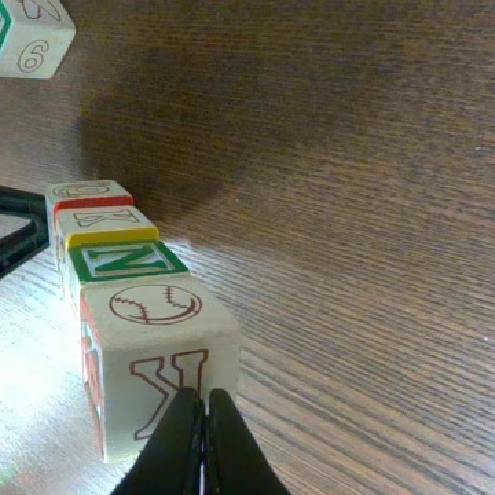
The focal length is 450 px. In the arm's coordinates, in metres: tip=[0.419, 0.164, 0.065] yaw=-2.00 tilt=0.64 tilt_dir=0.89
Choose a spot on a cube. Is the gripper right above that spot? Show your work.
Cube: pixel (18, 32)
Going straight down, the gripper lands at: (325, 301)
Gap right in the image ≈ -0.120 m
Gap up in the image ≈ 0.091 m
Image right, in the arm's axes = (cos(yaw), sin(yaw)) = (cos(-2.00), sin(-2.00)) = (-0.416, -0.909)
Image up, in the arm's axes = (-sin(yaw), cos(yaw)) = (0.909, -0.416)
Move = gap right × image right + gap up × image up = -0.120 × (-0.416, -0.909) + 0.091 × (0.909, -0.416) = (0.133, 0.071) m
Goal = tip + move = (0.419, 0.164) + (0.133, 0.071) = (0.552, 0.235) m
Distance to move = √(0.133² + 0.071²) = 0.151 m
Lined up (within 0.02 m)? 0.151 ≥ 0.02, so no
